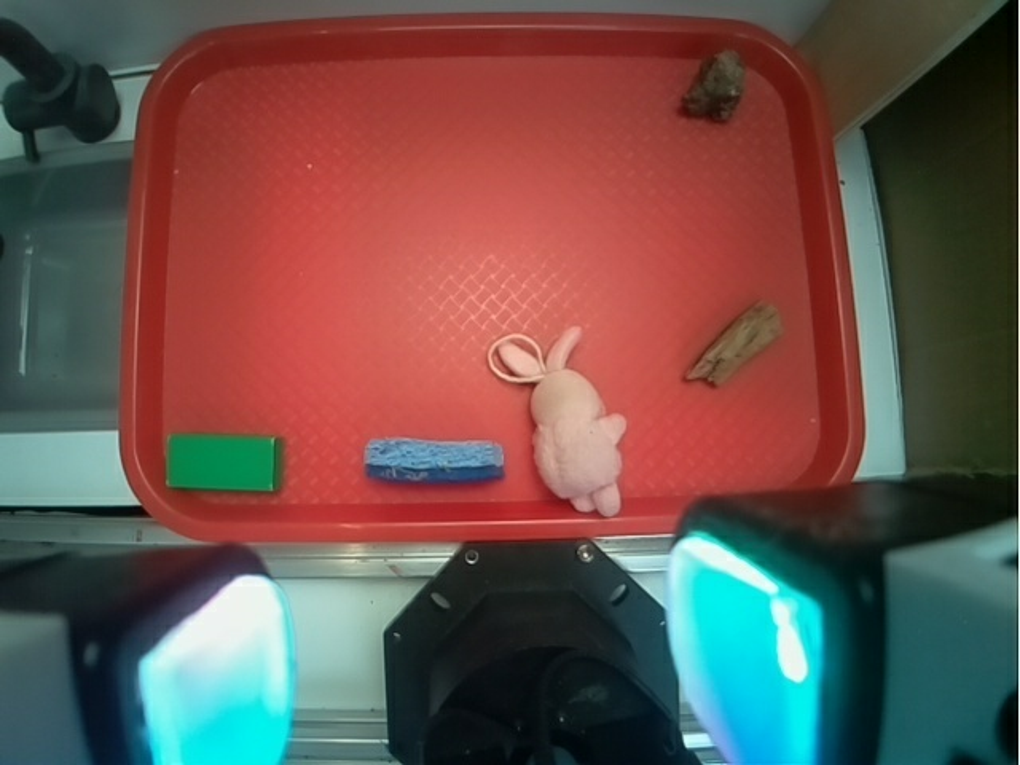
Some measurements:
A curtain is raised over the photo from its bottom edge. Which of the blue sponge or the dark rock gets covered first?
A) the blue sponge
B) the dark rock
-> A
To guard the wood chip at pixel x=737, y=345 against a sideways collision with the pink plush bunny, on which side of the wood chip at pixel x=737, y=345 should a bumper go, right or left?
A) left
B) right
-> A
Swinging the camera left or right: which one points it more away from the dark rock?
A) left
B) right
-> A
Sweeping upward from the bottom border of the picture, would the dark rock be reached before the blue sponge?
A) yes
B) no
-> B
If someone pokes the left side of the green block at pixel x=223, y=462 from the camera's perspective, does it slide closer or farther with respect to the blue sponge?
A) farther
B) closer
-> B
Were the photo reflected across its horizontal midline, where would the green block at pixel x=223, y=462 end up, left or right?
A) left
B) right
-> A
